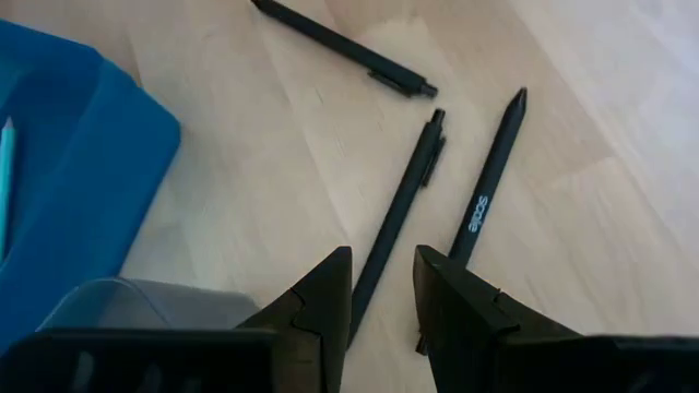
Query: If the light blue pencil at (8, 138) were in the middle of the frame, which direction, left or right, would the camera turn to put the black pen at (389, 72) there instead?
Result: right
Query: Along the image's horizontal, which way should someone push the black pen at (389, 72) to move it toward the light blue pencil at (8, 138), left or right?
Result: left
